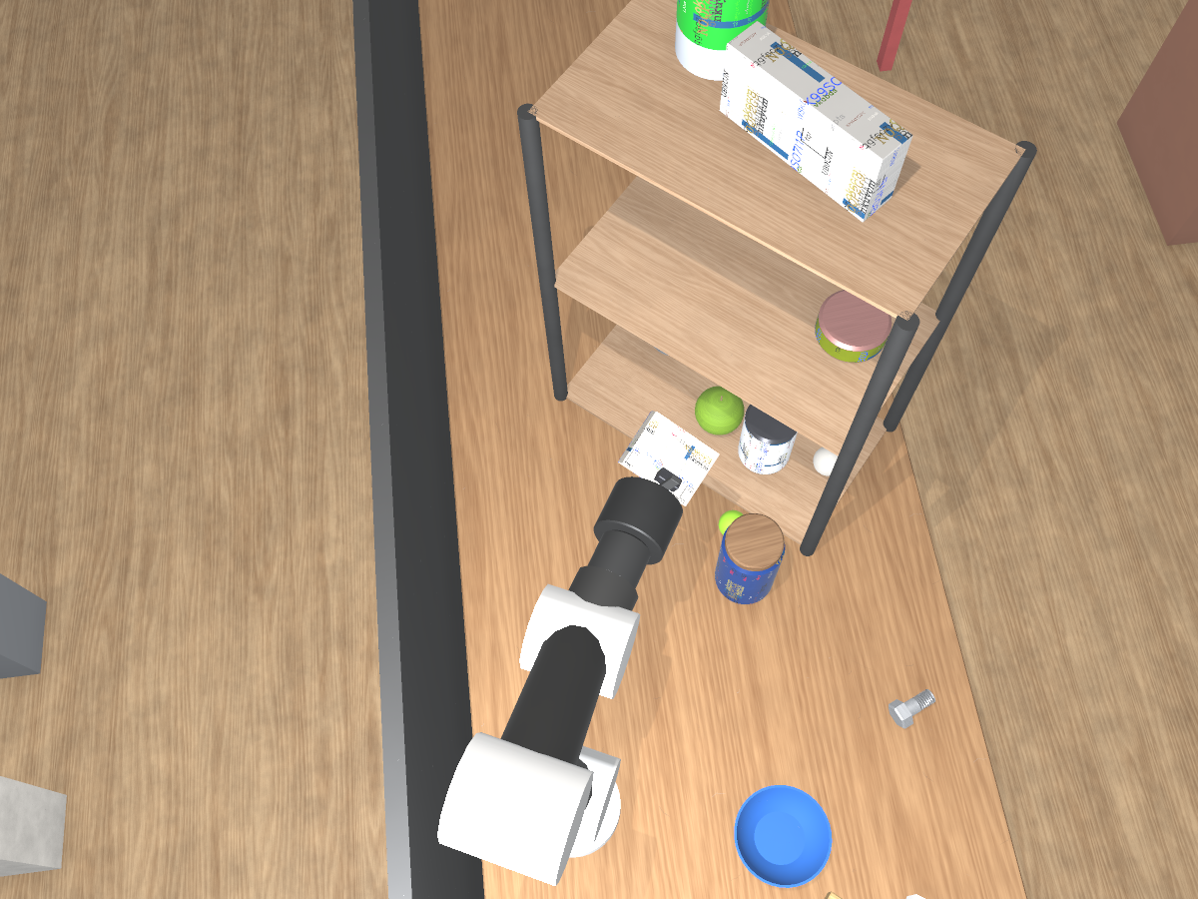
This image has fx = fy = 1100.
Operator: Calculate the distance from the ball at column 824, row 461 to the bowl at column 783, row 836.
Options: 50 centimetres | 72 centimetres
Robot: 50 centimetres
Operator: Calculate the distance from the box at column 813, row 121 to the point at column 717, row 23.
Options: 14 centimetres | 8 centimetres
Robot: 14 centimetres
Operator: Calculate the distance from the point at column 835, row 456 to the jar at column 749, row 558.
Options: 17 centimetres | 37 centimetres | 25 centimetres | 55 centimetres
Robot: 25 centimetres
Operator: Calculate the distance from the point at column 331, row 143 to the point at column 1048, row 622.
Options: 408 centimetres | 199 centimetres
Robot: 199 centimetres
Operator: Calculate the distance from the point at column 898, row 423 to the point at column 1034, row 67.
Options: 259 centimetres | 619 centimetres | 400 centimetres | 167 centimetres
Robot: 167 centimetres
Operator: depth check: the box at column 813, row 121 vs the bowl at column 783, row 836, which is farther
Options: the bowl | the box
Robot: the bowl
Operator: distance camera the jar at column 749, row 558
Options: 136 centimetres | 203 centimetres
Robot: 136 centimetres
